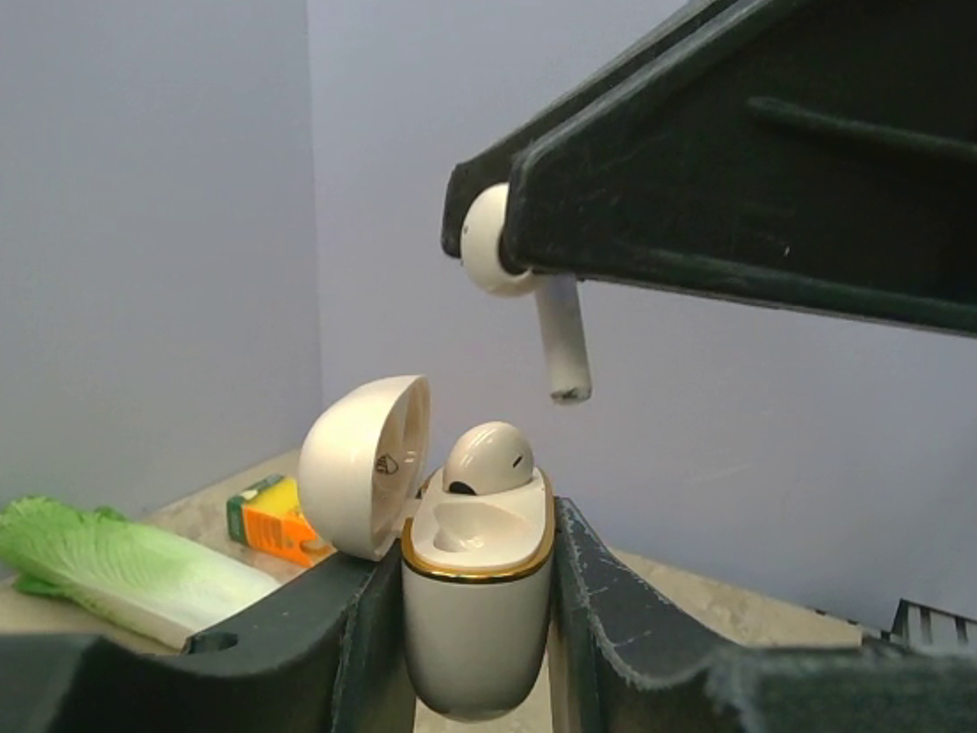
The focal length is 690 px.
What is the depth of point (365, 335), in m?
0.882
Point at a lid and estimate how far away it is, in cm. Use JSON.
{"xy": [365, 447], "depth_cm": 10.0}
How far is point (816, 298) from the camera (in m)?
0.096
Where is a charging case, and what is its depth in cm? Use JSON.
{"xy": [475, 556], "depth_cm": 10.5}
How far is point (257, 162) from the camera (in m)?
0.768
